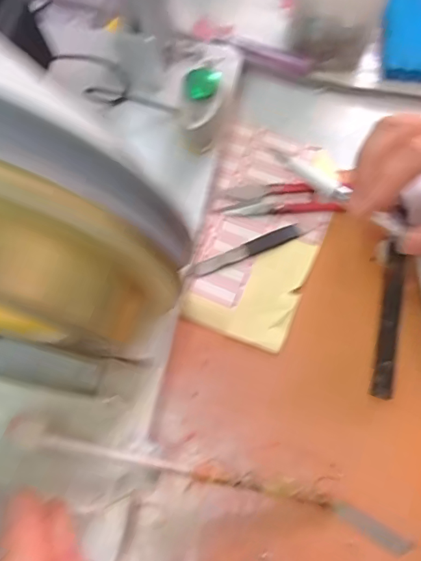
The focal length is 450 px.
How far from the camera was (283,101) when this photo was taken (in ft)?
1.119

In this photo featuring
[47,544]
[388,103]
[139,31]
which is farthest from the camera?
[388,103]

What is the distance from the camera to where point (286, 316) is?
0.914 feet

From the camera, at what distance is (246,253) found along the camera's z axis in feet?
0.964

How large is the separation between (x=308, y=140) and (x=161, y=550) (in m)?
0.274

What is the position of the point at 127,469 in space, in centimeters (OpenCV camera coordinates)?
(-4.2, 9.4, 23.1)

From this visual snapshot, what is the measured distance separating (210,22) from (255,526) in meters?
0.364

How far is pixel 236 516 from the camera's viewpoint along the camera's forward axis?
0.803ft

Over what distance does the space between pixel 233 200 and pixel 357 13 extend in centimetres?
15.0

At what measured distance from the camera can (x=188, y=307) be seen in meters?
0.284

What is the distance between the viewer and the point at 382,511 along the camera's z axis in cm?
24.1

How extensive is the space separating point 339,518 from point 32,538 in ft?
0.567

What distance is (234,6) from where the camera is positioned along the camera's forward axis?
1.229ft

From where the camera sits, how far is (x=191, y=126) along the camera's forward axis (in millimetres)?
281

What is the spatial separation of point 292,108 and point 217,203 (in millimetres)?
100

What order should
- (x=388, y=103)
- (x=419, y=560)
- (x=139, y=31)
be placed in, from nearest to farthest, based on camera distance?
(x=419, y=560)
(x=139, y=31)
(x=388, y=103)

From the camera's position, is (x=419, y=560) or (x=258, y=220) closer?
(x=419, y=560)

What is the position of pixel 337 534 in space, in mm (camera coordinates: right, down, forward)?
(67, 133, 238)

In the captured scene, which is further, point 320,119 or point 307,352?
point 320,119

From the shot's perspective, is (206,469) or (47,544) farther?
(206,469)

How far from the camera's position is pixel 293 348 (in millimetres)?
273

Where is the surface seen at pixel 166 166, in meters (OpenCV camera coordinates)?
(-0.031, -0.080, 0.320)

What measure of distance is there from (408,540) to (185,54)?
0.338 metres
